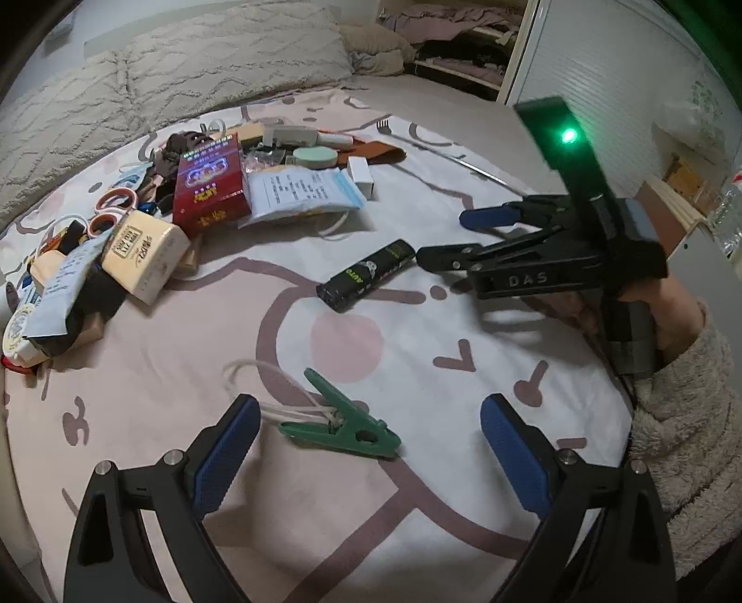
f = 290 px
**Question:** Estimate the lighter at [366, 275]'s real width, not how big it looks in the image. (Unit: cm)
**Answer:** 2.0 cm

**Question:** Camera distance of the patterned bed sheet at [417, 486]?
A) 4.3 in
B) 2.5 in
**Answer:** A)

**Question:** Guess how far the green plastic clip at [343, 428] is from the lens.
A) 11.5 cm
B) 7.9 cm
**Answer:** A)

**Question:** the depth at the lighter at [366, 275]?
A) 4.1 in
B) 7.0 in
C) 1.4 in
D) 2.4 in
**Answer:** B)

